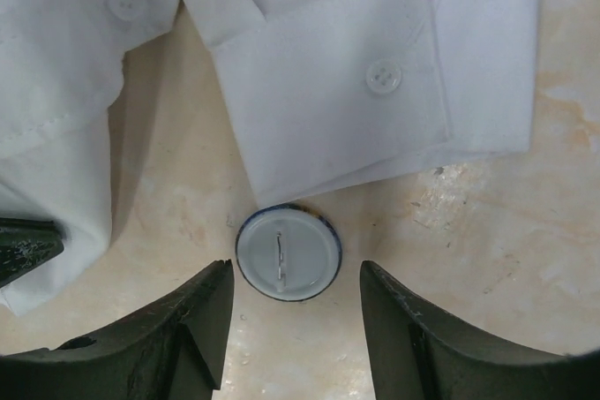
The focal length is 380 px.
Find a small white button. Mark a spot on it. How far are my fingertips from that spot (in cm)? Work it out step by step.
Where the fingertips would meet: pixel (293, 267), depth ≈ 14.9 cm
Small white button: pixel (385, 71), depth ≈ 12.3 cm
Ahead = object depth - fingertip depth = 12.3 - 14.9 = -2.6 cm
Right of the fingertips ≈ 3.0 cm
Down from the fingertips ≈ -6.7 cm
Total distance = √(ahead² + right² + down²) = √((-2.6)² + 3.0² + (-6.7)²) = 7.8 cm
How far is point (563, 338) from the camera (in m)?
0.16
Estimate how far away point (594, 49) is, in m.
0.12
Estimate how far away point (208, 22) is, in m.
0.12
